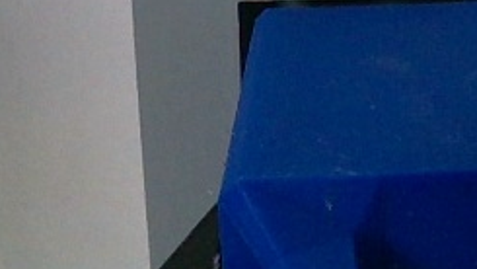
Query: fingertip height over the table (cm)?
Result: The drop is 13.3 cm.
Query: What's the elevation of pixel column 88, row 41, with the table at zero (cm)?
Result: It's 0.0 cm up.
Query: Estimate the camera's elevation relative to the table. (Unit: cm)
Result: The camera is at 22.6 cm.
